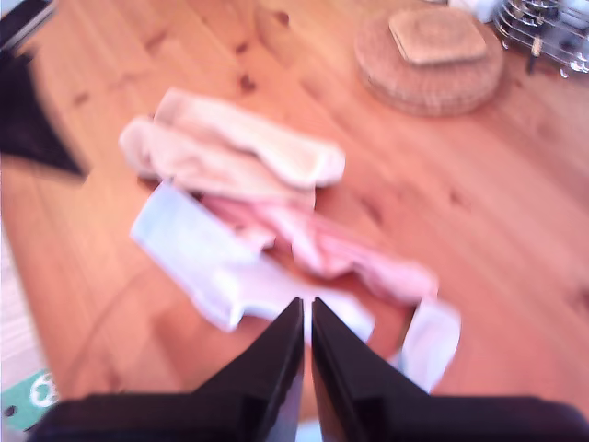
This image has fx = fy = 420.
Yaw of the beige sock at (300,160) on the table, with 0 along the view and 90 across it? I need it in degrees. about 58°
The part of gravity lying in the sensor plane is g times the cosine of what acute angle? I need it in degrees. about 57°
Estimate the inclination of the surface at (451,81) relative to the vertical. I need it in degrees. about 77°
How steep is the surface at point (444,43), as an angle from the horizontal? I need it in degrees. about 2°
